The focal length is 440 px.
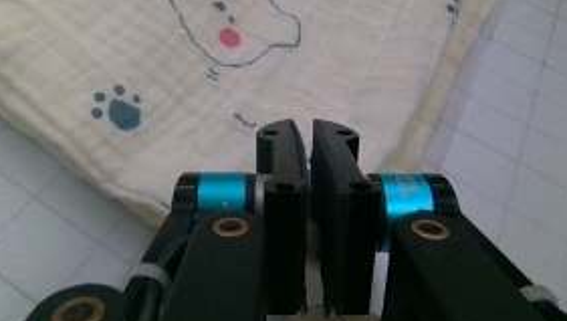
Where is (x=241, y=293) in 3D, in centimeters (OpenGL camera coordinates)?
(-0.5, -1.6, -5.5)

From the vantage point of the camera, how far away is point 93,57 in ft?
0.439

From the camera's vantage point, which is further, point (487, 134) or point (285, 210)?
point (487, 134)

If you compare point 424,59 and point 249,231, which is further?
point 424,59

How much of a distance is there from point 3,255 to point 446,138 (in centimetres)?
14.3

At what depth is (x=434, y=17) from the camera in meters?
0.186

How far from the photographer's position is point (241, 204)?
0.263 ft

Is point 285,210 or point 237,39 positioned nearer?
point 285,210

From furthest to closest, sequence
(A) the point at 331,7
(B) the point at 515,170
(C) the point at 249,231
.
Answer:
(A) the point at 331,7, (B) the point at 515,170, (C) the point at 249,231

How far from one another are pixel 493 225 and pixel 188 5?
12.9 centimetres

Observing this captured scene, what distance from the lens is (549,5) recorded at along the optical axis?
0.217m

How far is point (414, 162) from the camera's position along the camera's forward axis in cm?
14.4

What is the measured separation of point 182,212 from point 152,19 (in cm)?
9.5

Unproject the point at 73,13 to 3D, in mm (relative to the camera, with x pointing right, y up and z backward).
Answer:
(-69, 48, -138)

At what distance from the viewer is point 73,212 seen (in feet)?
0.391

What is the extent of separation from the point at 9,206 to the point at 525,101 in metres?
0.185

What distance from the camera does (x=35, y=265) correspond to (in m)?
0.110

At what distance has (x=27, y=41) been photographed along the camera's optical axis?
126 mm

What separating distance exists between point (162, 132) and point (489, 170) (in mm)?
111

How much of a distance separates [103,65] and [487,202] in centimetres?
13.1

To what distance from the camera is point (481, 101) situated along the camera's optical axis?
0.172m

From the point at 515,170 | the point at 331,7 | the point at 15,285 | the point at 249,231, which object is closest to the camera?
the point at 249,231

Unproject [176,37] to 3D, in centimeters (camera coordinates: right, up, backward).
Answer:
(-3.8, 4.3, -15.1)
